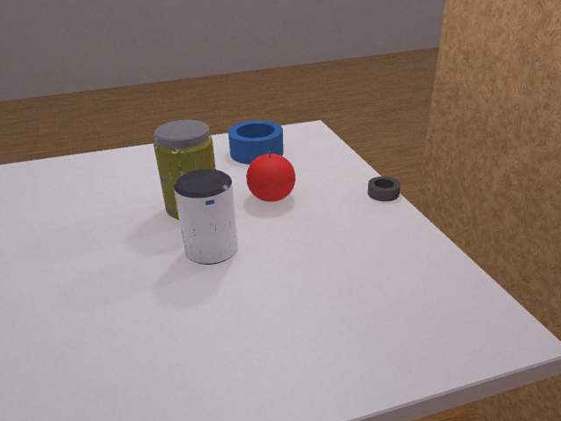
Input: Under 900 millimeters from the camera, the spot at pixel (446, 340)?
Output: Yes.
Input: Compare the depth of the spot at pixel (209, 162) and the can at (206, 215); which is closer to the camera? Answer in a sentence.
Output: Of the two, the spot at pixel (209, 162) and the can at (206, 215), the one nearest the camera is the can at (206, 215).
Input: Who's farther from the camera here, the spot at pixel (161, 225) or the spot at pixel (433, 286)? Answer in a sentence.
Output: Out of the spot at pixel (161, 225) and the spot at pixel (433, 286), the one further from the camera is the spot at pixel (161, 225).
Input: Quick sanity check: the spot at pixel (2, 379) more than 300 millimeters out from the camera?
Output: Yes.
Input: Work out how much farther the spot at pixel (98, 165) lies from the camera than the spot at pixel (180, 219) does. Answer in a sentence.
Output: The spot at pixel (98, 165) is more remote from the camera than the spot at pixel (180, 219) by 299 millimeters.
